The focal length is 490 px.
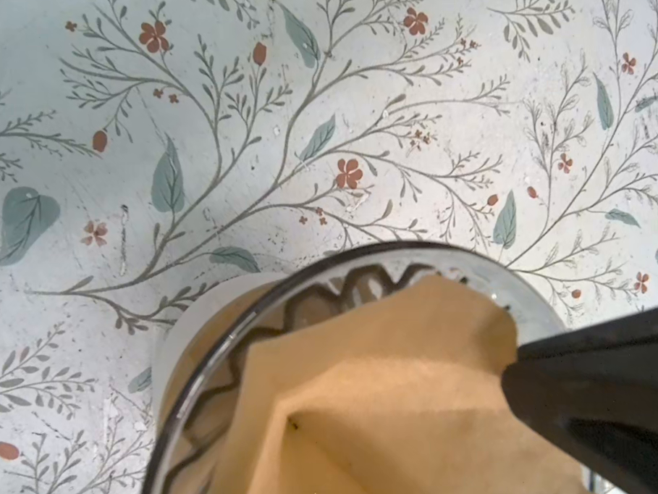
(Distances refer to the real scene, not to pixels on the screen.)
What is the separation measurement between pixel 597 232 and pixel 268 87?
9.14 inches

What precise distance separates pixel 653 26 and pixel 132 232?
36.8cm

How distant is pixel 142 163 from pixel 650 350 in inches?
8.33

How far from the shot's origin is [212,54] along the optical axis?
24.6 centimetres

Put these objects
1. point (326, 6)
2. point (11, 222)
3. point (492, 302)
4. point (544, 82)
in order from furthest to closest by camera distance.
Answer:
point (544, 82)
point (326, 6)
point (11, 222)
point (492, 302)

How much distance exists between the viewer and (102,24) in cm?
23.1

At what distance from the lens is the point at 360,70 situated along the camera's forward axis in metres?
0.27

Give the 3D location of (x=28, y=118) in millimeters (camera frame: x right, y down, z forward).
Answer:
(-125, -48, 218)

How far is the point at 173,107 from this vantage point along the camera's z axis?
0.24 m

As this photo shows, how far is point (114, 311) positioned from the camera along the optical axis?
0.22 meters

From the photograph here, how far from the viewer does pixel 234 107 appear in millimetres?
248

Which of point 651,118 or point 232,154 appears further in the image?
point 651,118

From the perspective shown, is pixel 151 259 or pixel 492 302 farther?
pixel 151 259

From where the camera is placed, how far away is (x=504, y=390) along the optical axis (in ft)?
0.37

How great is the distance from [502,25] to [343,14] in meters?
0.10

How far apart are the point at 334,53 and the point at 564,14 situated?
0.538 ft

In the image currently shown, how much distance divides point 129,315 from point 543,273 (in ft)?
0.80

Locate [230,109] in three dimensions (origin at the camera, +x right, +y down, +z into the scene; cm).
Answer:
(-4.7, -6.0, 24.7)

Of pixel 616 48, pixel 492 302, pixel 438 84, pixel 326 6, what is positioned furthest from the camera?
pixel 616 48

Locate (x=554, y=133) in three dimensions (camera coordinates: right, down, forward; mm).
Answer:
(145, -66, 318)

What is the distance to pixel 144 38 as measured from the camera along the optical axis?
23.7 cm

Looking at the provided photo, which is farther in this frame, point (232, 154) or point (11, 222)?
point (232, 154)

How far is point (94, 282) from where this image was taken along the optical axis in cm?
22.0
